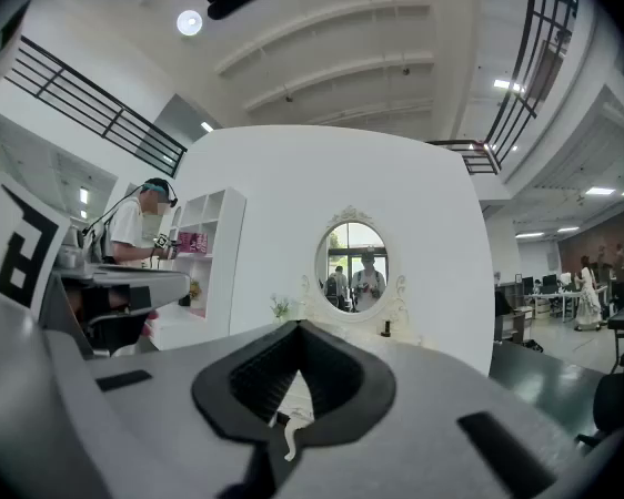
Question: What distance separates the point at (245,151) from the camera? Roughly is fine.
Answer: Maybe 1.7m.

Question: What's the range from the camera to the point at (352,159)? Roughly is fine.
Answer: That's 1.2m.

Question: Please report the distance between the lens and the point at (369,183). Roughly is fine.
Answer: The depth is 1.1m.

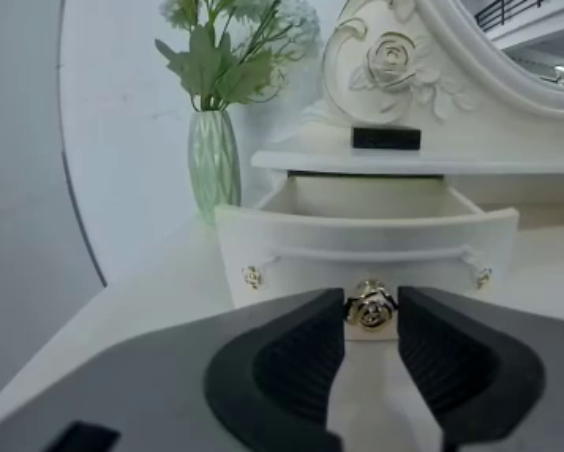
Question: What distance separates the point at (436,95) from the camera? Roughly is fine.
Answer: Maybe 0.2m.

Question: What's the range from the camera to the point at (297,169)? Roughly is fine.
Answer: That's 0.2m.

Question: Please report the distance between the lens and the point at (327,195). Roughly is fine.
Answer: The depth is 0.2m.

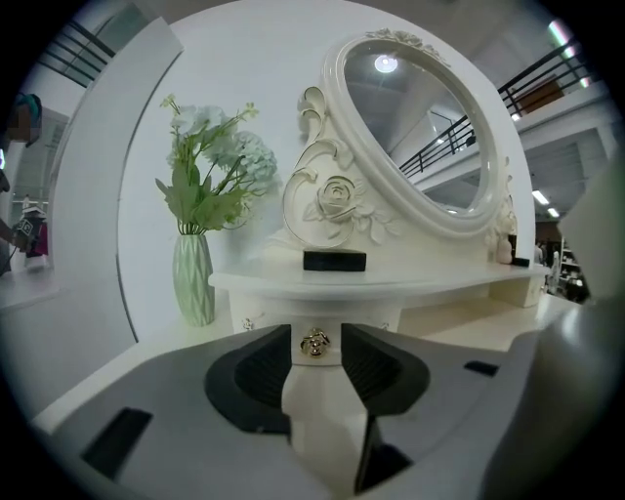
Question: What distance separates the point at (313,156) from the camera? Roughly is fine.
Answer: Maybe 0.2m.

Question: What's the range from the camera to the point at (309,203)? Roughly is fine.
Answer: That's 0.2m.

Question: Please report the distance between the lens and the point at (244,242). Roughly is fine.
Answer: The depth is 0.3m.

